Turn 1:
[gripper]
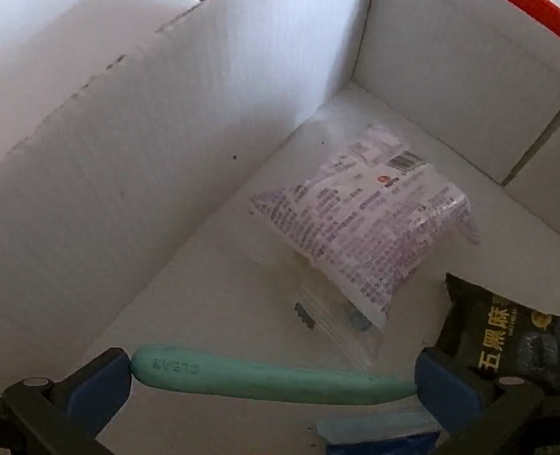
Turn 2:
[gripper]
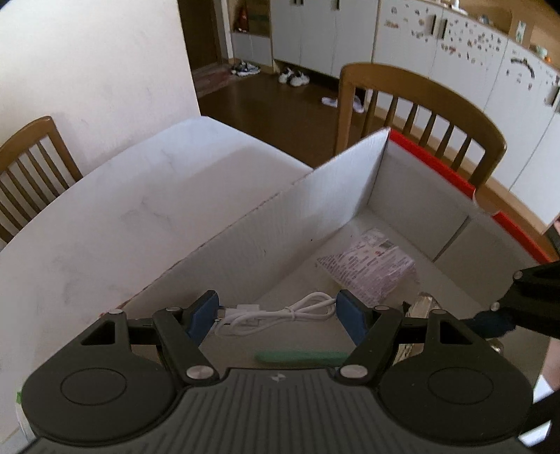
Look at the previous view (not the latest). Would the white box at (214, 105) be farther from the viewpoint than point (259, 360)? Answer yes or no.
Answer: no
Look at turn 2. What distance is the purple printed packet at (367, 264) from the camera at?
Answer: approximately 198mm
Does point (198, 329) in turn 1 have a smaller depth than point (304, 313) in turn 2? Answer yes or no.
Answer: no
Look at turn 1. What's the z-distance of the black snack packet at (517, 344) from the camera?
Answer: approximately 166mm
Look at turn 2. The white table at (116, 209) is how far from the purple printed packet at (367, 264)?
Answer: approximately 316mm
